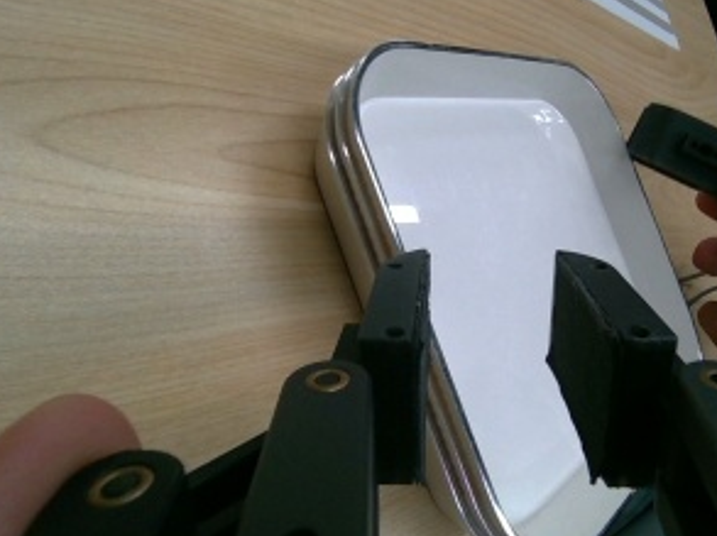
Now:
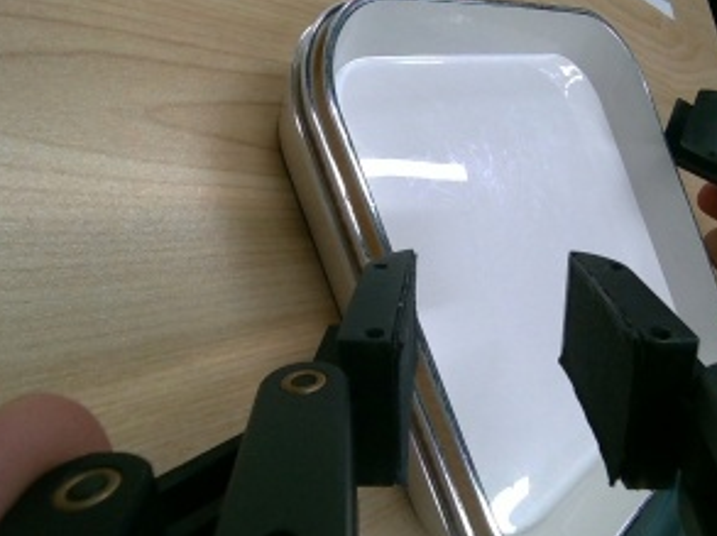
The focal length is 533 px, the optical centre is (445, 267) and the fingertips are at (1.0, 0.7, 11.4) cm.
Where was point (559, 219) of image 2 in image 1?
[543, 238]
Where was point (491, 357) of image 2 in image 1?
[490, 357]
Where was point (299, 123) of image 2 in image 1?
[333, 155]
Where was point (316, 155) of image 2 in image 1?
[347, 181]
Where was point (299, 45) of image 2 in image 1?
[334, 90]
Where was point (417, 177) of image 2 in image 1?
[426, 205]
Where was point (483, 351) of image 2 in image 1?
[483, 352]
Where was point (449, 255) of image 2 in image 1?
[453, 272]
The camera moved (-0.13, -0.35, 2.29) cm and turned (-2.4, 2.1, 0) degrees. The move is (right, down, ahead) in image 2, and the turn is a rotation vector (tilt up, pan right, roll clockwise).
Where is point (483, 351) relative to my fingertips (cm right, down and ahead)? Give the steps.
In image 1: (483, 352)
Lens distortion: small
Without the rotation = (483, 352) rotated by (2.4, -2.1, 0) degrees = (463, 329)
Parallax in y = 329 − 351 = -22 px
Pixels from centre = 329 − 267 = 62 px
Depth = (focal length × move down − pixels from centre × move ahead) / parallax = (533 × (-0.35) − 62 × 2.29) / (-22) = (-186.55 − 141.98) / (-22) = -328.53 / (-22) = 14.9 cm
Right of the camera = (x − centre x) × depth / focal length = (483 − 445) × 14.9 / 533 = 1.1 cm
Down from the camera = (y − centre y) × depth / focal length = (351 − 267) × 14.9 / 533 = 2.3 cm
From the fingertips = (right, down, depth) − fingertips = (1.1, 2.3, 14.9) − (1.0, 0.7, 11.4) = (0.1, 1.6, 3.5) cm
Between the fingers? no
